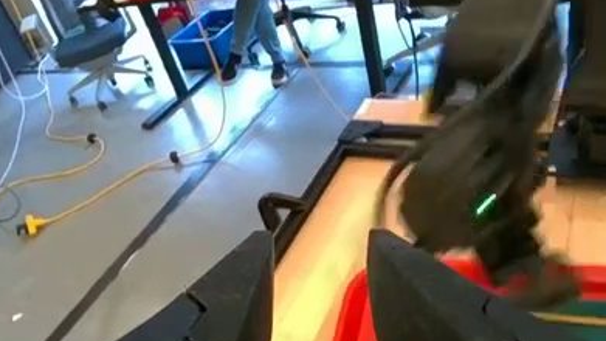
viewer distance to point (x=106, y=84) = 3614 mm
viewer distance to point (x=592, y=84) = 598 mm
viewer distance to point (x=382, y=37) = 2900 mm
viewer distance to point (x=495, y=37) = 352 mm
